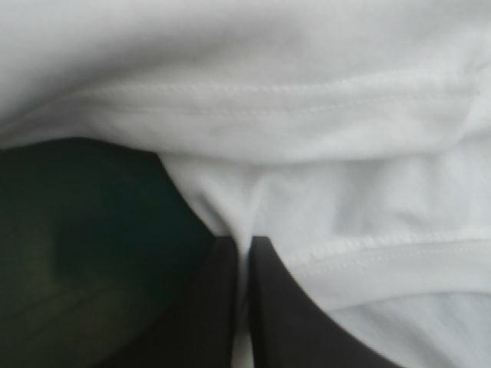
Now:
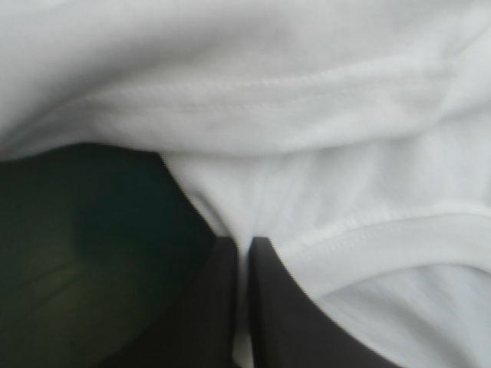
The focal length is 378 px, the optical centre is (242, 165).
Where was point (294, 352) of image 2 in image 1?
on the gripper
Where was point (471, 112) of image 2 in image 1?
out of view
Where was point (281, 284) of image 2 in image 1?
on the gripper
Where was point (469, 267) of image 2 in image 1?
out of view
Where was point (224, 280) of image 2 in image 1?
on the gripper
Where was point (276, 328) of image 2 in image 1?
on the gripper
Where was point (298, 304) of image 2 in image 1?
on the gripper
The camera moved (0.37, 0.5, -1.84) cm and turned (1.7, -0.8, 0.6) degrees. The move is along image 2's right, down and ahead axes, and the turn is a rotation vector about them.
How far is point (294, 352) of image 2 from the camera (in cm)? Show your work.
Match in image 1: it moves with the camera, so can't triangulate
Depth by eye ≈ 6.2 cm
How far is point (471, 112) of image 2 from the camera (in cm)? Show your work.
Match in image 1: out of view, so can't triangulate
Depth by eye ≈ 13.8 cm
